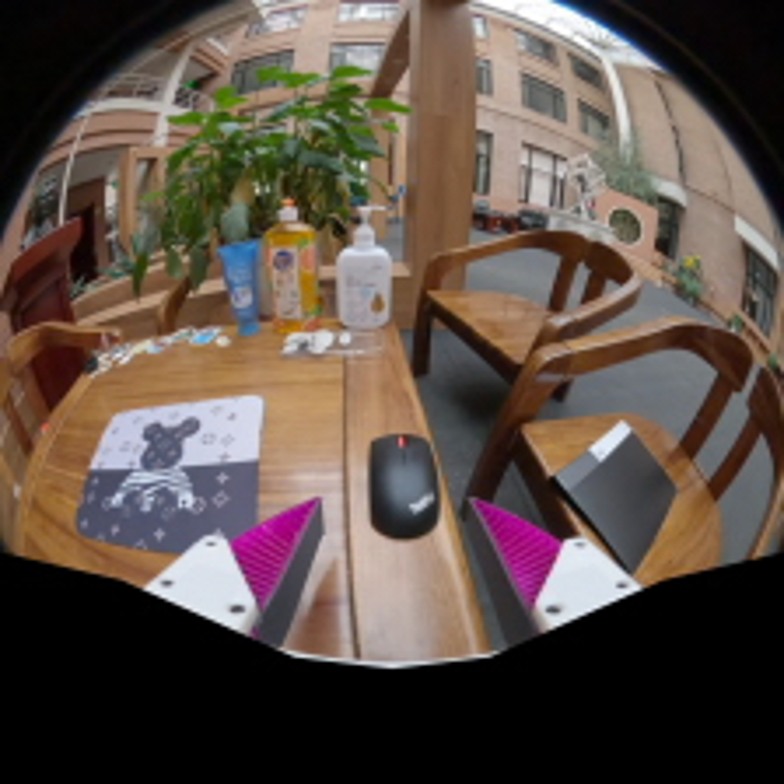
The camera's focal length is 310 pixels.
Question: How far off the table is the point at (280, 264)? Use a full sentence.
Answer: Measured up from the table, the point at (280, 264) is at 11.8 centimeters.

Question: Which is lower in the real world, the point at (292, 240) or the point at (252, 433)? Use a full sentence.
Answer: Of the point at (292, 240) and the point at (252, 433), the point at (252, 433) is lower.

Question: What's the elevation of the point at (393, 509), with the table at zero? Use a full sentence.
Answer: Measured up from the table, the point at (393, 509) is at 1.9 centimeters.

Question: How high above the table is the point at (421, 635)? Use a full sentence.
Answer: Relative to the table, the height of the point at (421, 635) is 0.0 centimeters.

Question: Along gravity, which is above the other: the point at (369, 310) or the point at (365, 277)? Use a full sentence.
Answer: The one that's higher is the point at (365, 277).

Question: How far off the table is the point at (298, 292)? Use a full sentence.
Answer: Measured up from the table, the point at (298, 292) is at 7.1 centimeters.

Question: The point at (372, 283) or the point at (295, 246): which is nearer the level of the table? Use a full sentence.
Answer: Of the point at (372, 283) and the point at (295, 246), the point at (372, 283) is lower.

